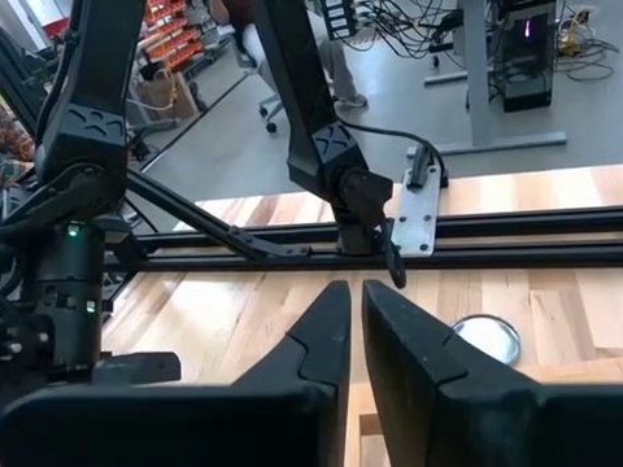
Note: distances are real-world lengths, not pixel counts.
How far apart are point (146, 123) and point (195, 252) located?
10.363 feet

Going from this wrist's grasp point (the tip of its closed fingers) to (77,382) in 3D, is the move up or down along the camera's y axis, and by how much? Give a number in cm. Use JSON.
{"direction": "down", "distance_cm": 8.5}

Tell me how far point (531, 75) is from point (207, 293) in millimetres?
2229

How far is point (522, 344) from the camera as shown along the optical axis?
1.206 ft

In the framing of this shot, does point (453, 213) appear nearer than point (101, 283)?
No

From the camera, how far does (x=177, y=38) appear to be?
3934mm

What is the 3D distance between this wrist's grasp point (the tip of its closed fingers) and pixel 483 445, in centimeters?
6.3

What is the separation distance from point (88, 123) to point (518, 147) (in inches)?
78.83

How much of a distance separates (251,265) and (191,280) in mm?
95

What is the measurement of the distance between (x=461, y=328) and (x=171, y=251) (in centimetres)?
44.5

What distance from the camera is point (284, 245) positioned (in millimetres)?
580

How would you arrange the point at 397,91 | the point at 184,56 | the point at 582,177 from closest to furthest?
the point at 582,177, the point at 397,91, the point at 184,56

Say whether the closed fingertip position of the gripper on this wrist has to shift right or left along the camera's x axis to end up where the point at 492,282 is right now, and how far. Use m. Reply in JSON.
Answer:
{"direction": "right", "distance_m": 0.175}

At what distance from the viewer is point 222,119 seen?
3.334 m

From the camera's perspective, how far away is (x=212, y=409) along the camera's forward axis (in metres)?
0.034

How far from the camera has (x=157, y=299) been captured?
57.2cm

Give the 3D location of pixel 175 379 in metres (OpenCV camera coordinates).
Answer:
(-0.103, 0.111, 0.319)

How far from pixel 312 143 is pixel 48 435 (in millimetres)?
387

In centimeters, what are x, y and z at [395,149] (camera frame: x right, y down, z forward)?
(44.3, -44.4, 222.2)

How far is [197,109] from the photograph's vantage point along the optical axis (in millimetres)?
3582

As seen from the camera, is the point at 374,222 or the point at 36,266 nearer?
the point at 36,266

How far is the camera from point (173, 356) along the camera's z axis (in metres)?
0.318

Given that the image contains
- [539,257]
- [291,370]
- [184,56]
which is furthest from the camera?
[184,56]

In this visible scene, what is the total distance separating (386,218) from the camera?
0.524 meters

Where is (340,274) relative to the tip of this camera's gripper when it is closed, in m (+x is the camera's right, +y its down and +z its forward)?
(0.024, 0.031, 0.398)

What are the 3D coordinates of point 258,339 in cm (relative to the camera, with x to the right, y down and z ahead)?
(-5.8, 11.6, 46.3)
